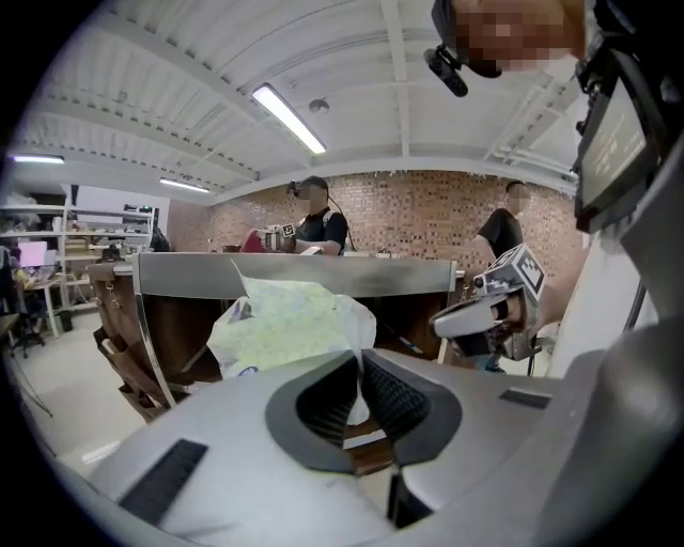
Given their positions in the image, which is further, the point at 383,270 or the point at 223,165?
the point at 223,165

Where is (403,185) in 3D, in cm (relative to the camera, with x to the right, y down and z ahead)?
(82.1, -126.6, 211.2)

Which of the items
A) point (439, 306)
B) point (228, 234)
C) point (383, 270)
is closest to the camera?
point (383, 270)

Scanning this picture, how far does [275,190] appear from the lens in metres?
2.579

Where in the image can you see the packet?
(289,321)

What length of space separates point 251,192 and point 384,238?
2697 millimetres

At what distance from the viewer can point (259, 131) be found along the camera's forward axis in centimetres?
160.4

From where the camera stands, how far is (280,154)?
2189 millimetres

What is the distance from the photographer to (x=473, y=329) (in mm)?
143

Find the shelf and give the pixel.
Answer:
(80,245)

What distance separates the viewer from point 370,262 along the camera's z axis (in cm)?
29.6

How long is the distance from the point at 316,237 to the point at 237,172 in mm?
2792

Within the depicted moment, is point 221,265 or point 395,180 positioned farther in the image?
point 395,180

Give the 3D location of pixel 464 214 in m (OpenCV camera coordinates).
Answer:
(1.649, -0.815, 1.902)

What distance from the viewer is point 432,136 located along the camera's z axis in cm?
161.5

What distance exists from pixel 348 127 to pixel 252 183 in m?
2.185

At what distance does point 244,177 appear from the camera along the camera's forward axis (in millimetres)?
2516

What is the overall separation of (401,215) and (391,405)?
7.791ft

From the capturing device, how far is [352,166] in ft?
7.483
